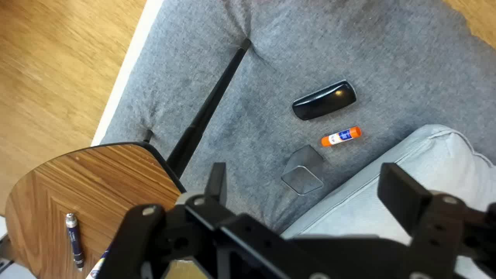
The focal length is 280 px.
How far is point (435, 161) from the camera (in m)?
0.584
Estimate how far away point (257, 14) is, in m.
0.659
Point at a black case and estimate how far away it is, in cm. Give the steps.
Location: (324, 100)
Endpoints: (294, 114), (353, 89)
Apparent size = √((353 - 294)² + (114 - 89)²) = 64 px
Real size ≈ 15.6 cm
Distance from the camera = focal length × real size / apparent size = 280 × 15.6 / 64 = 68.2 cm
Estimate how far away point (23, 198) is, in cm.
40.0
